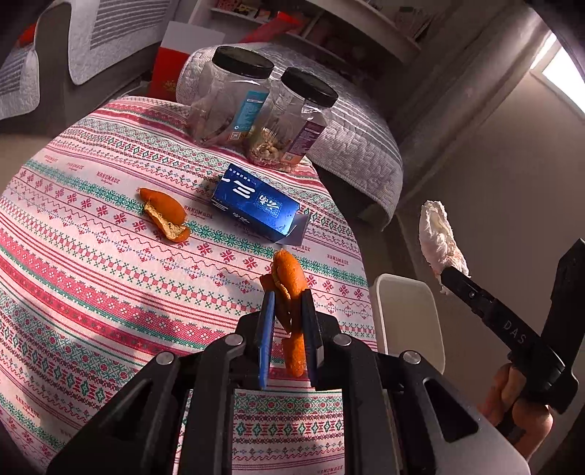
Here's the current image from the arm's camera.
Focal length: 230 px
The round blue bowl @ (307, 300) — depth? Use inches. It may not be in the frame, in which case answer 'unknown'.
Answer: unknown
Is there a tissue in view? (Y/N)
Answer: Y.
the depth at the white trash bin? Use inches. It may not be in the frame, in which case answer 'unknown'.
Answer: 18.6 inches.
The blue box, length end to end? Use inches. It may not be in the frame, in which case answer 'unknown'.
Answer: 4.2 inches.
